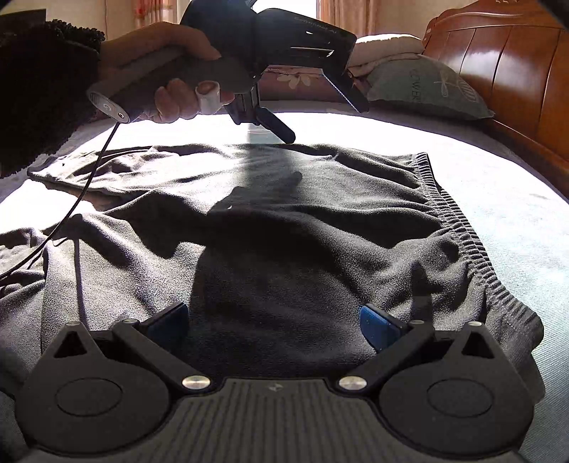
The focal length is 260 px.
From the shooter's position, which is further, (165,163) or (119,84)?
(165,163)

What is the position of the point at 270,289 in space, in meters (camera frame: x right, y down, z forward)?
(-0.004, 0.027, 0.161)

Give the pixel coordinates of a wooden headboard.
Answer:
[516,71]

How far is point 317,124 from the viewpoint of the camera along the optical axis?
492mm

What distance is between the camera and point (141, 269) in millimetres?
171

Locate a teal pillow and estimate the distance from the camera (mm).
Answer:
(427, 86), 610 mm

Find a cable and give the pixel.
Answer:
(85, 189)

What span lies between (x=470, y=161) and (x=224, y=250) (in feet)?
1.495

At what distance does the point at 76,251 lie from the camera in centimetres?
18.7

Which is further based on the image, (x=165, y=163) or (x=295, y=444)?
(x=165, y=163)

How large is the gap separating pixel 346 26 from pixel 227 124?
207.5 centimetres

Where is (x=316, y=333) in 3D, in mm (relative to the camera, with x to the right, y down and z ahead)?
(21, 47, 135)

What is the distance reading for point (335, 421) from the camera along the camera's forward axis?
1.69 inches

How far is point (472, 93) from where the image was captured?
0.581m

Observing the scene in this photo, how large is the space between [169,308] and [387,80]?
87.3 cm

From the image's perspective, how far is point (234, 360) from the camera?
123 mm

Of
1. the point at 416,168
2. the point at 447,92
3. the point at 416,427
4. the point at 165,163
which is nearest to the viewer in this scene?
the point at 416,427

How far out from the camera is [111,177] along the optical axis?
0.332 m

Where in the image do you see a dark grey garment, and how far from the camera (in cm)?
(285, 228), 19.5 cm

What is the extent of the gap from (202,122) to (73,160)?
310mm

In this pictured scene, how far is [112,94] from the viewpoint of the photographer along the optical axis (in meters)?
0.132

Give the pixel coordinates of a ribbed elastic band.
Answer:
[469,246]
